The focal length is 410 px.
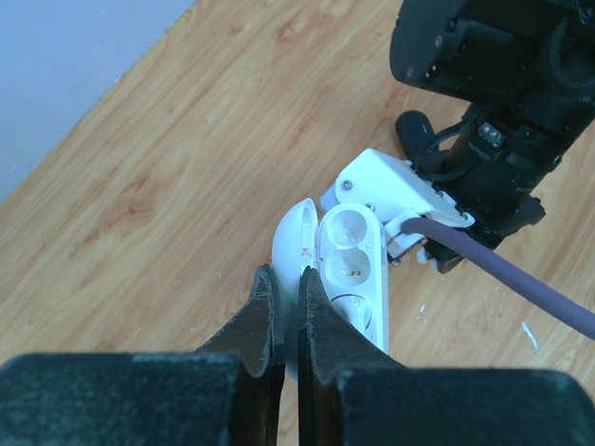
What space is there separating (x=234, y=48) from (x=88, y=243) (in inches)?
12.57

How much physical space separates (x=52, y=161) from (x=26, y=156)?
1.16 inches

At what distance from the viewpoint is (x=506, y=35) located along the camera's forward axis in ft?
0.585

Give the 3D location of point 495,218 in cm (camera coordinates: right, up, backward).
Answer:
(12.1, 0.3, -25.0)

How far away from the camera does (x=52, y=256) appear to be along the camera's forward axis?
0.484 meters

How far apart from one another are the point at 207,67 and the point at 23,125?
0.236 m

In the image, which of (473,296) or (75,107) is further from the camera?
(75,107)

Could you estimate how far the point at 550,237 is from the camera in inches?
17.02

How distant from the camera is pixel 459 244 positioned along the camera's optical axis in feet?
0.662

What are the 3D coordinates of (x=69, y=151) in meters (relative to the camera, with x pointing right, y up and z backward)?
(-0.297, 0.093, -0.531)

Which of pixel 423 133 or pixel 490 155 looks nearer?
pixel 490 155

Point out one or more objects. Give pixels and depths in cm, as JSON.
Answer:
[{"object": "lid", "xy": [292, 235], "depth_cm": 14.1}]

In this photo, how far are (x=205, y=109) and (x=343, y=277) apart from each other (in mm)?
442

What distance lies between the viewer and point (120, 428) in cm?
3.0

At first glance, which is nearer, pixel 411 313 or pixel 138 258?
pixel 411 313

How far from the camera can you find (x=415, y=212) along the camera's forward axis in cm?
21.0

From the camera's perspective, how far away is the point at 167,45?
575mm

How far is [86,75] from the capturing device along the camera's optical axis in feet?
1.705
